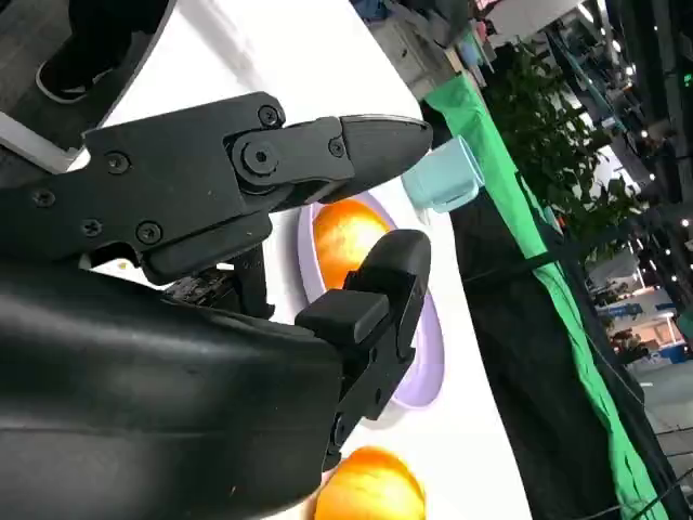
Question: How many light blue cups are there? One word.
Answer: One

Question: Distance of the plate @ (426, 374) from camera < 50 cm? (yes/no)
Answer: Yes

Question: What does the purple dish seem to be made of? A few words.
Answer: Smooth plastic

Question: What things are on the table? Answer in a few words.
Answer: Orange round items, purple dish, blue cup

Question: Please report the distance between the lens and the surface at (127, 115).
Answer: Approximately 22.6 cm

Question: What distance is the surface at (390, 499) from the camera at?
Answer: Approximately 20.3 cm

